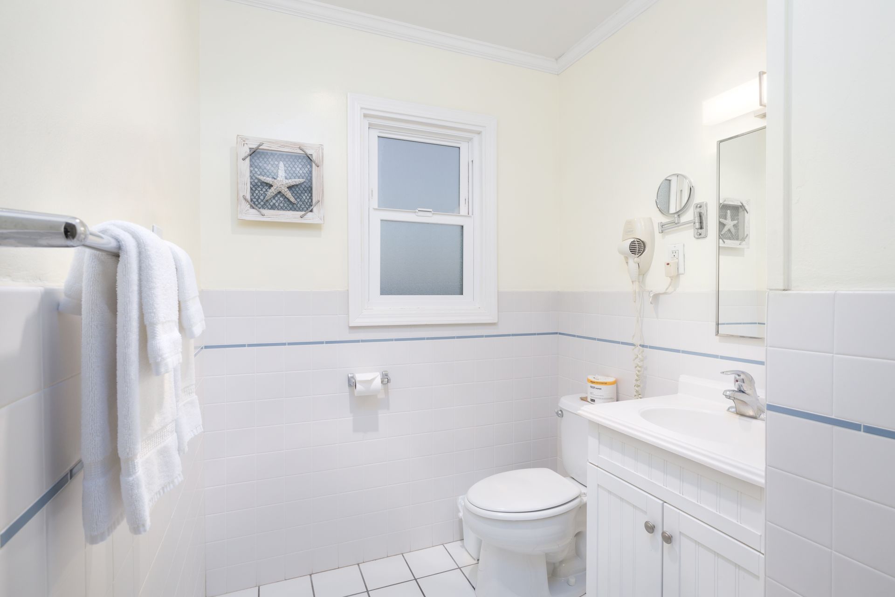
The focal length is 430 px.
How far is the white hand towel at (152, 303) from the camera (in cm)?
57.3
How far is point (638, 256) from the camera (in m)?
1.822
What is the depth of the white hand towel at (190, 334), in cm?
76.9
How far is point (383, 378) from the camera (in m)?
1.995
